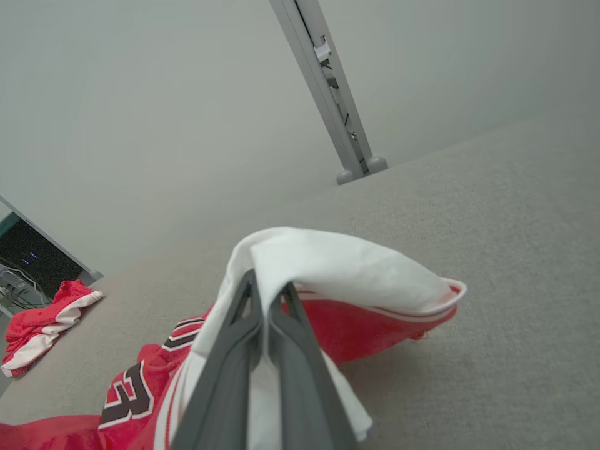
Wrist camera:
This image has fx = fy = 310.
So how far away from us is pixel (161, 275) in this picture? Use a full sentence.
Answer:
The z-distance from the camera to pixel (161, 275) is 47.1cm.
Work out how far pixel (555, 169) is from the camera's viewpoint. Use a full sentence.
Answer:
The range from the camera to pixel (555, 169) is 29.8cm.
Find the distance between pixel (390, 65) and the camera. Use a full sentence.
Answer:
From where the picture was taken, pixel (390, 65) is about 60.4cm away.
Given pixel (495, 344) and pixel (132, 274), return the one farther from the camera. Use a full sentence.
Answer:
As for pixel (495, 344) and pixel (132, 274), the farther away is pixel (132, 274).
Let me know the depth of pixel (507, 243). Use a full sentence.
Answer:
The camera sees pixel (507, 243) at a depth of 25.4cm.
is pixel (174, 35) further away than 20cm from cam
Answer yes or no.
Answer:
Yes.
